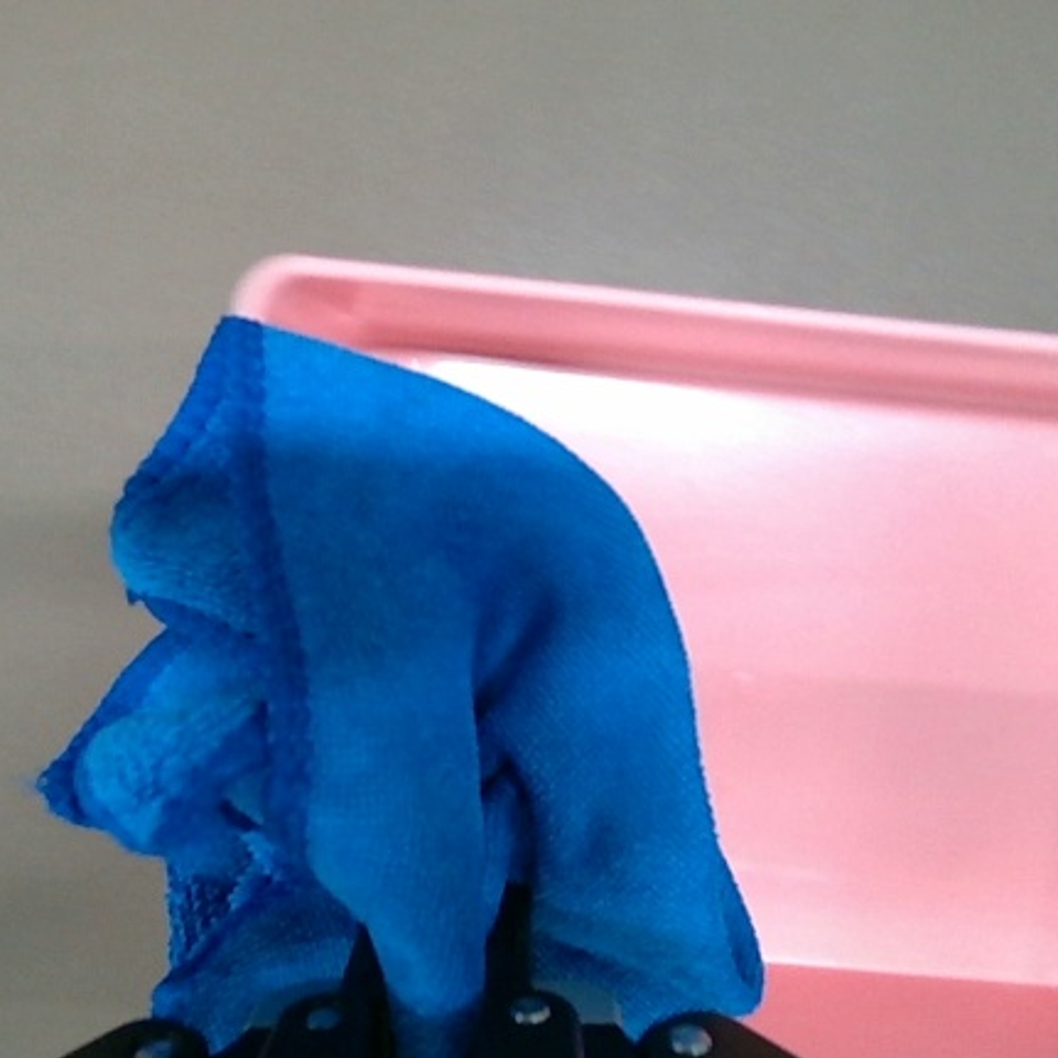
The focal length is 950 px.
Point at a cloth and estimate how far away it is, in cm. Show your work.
Position in the image: (403, 700)
Edges: (140, 851), (661, 581)
Span in pixels = sqrt((661 - 140)**2 + (851 - 581)**2) = 587 px
Real span ~ 9.2 cm
Depth = focal length * real span / span in pixels = 950 * 9.2 / 587 = 14.9 cm
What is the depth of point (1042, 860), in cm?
36.0
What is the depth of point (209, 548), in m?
0.144
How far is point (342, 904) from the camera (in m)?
0.137
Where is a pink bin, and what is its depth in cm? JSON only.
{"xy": [978, 565], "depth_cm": 33.7}
